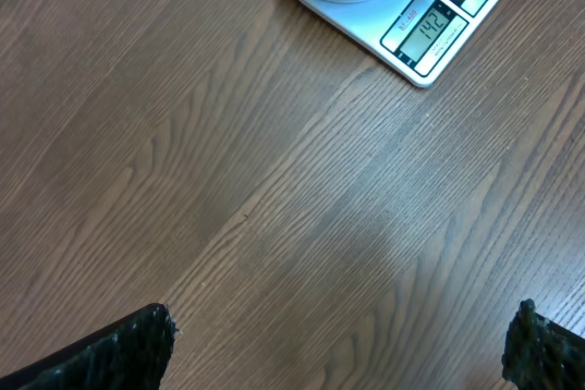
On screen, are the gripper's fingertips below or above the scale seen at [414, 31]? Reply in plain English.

In the photo, the gripper's fingertips are below the scale seen at [414, 31].

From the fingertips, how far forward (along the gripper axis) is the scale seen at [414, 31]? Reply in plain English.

That'd be 0.29m.

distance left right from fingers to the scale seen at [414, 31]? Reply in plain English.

Best guess: 0.07m right.

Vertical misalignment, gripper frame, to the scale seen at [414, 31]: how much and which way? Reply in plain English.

Should be 0.06m up.

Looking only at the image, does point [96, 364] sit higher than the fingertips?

No.

